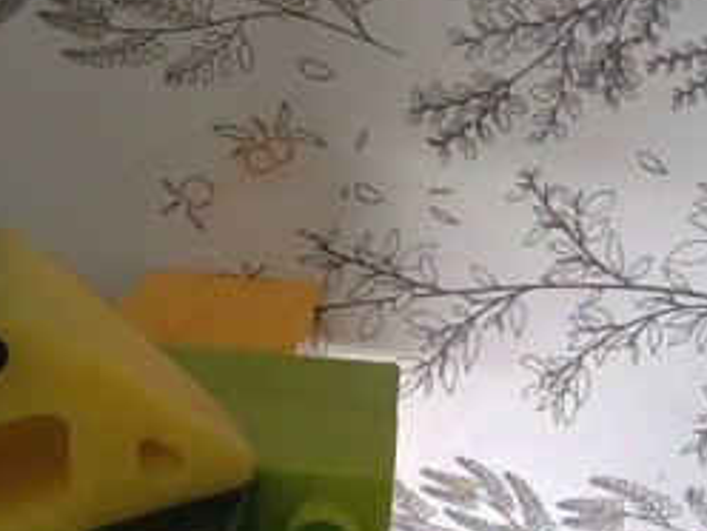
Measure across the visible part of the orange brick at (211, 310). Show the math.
Physical size ≈ 3.3 cm
Edge pixels: (121, 303), (314, 318)
Size in pixels = √((314 - 121)² + (318 - 303)²) = 194 px
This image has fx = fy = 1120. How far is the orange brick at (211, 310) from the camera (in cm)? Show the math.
Distance = focal length × physical size / size in pixels = 1120 × 3.3 / 194 = 19.1 cm
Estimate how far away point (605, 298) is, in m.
0.203
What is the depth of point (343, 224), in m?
0.202
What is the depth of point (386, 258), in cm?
20.3
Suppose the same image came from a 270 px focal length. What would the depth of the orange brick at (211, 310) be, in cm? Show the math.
Distance = focal length × physical size / size in pixels = 270 × 3.3 / 194 = 4.6 cm
